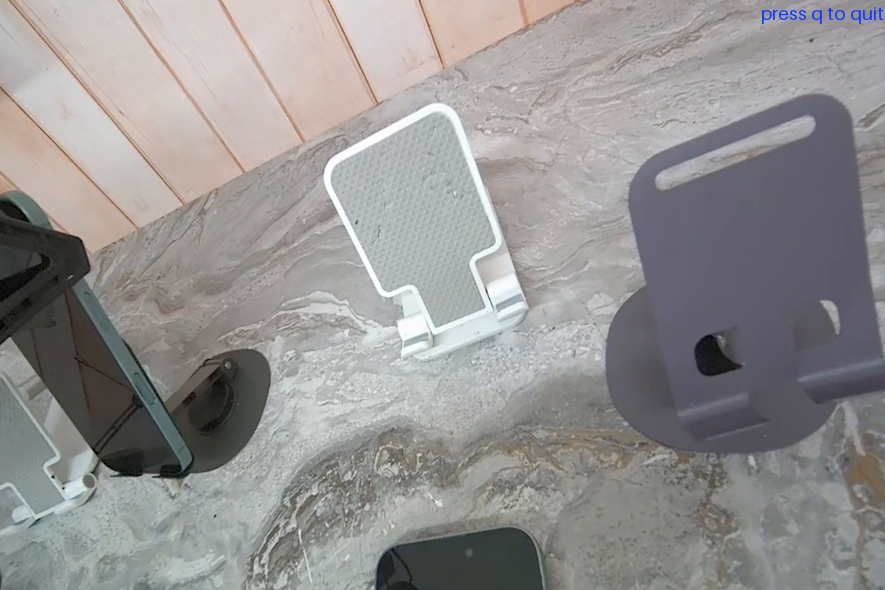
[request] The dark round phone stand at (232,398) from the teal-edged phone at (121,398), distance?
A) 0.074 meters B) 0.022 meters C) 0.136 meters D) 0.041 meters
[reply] A
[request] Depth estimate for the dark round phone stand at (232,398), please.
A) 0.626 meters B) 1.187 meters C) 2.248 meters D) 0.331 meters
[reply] D
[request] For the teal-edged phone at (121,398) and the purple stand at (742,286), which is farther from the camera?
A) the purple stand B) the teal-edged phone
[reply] B
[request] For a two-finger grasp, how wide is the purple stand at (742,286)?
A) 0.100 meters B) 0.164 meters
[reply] A
